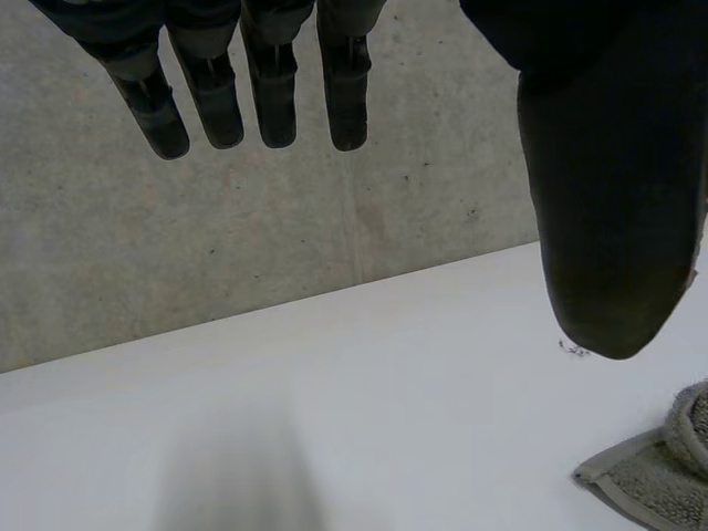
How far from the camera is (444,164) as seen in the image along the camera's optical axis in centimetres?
69.9

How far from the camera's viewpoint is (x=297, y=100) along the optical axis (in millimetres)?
609

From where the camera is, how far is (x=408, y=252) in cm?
71.4

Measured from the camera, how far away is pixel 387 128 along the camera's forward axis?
65.8 centimetres

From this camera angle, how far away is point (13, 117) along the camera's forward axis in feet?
1.694

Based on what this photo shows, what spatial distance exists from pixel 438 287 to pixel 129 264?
0.435m

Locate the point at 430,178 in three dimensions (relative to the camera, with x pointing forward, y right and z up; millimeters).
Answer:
(698, 122, 146)

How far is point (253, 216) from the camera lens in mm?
625

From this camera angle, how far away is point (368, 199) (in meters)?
0.673

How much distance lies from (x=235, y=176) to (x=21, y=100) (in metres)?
0.259

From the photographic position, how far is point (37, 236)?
21.59 inches

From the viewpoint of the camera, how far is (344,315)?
58.3 cm

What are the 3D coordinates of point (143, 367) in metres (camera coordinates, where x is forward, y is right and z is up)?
(0.504, -0.247, -0.115)

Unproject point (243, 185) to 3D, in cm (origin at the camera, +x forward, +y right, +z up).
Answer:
(61.2, -15.7, 11.9)

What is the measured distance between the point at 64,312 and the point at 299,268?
0.321 meters

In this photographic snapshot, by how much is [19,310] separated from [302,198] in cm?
40.1

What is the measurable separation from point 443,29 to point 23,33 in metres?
0.546

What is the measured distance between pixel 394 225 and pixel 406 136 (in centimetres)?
13.8
